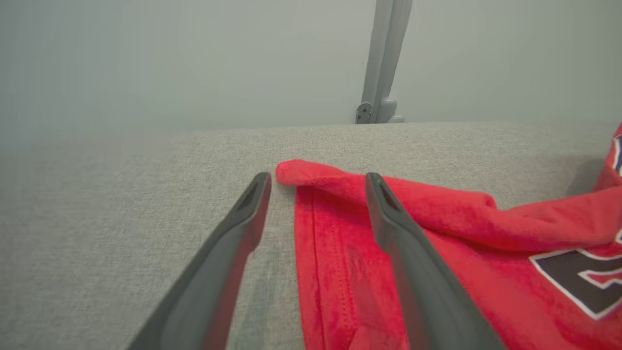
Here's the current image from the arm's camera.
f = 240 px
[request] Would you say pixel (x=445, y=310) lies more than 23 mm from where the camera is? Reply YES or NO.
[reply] YES
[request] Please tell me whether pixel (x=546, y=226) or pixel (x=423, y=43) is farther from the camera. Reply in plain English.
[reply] Pixel (x=423, y=43) is further away.
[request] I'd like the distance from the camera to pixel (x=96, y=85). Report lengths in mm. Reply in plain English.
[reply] Approximately 473 mm.
